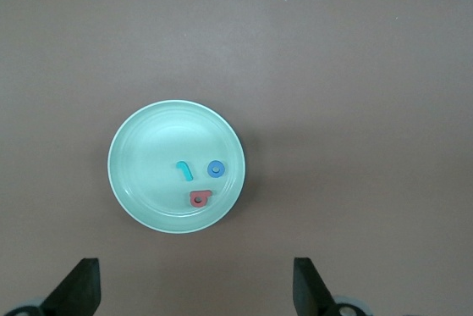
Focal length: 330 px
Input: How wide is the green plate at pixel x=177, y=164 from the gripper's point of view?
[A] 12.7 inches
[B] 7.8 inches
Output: [B]
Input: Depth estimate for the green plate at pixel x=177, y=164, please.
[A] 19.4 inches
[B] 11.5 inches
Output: [A]
